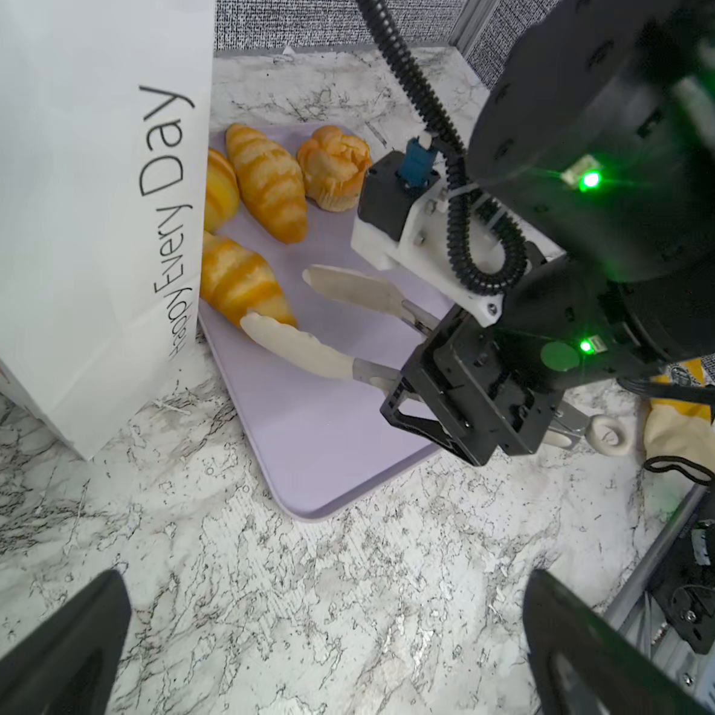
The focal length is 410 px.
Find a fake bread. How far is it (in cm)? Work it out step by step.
Location: (267, 177)
Edges: (251, 127), (292, 243)
Size in the image = √((292 - 251)² + (243 - 127)²) = 123 px
True size ≈ 12.1 cm
Distance = focal length · true size / size in the image = 410 · 12.1 / 123 = 40.3 cm
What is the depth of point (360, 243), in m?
0.23
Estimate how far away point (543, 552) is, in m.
0.38
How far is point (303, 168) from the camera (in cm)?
42.9
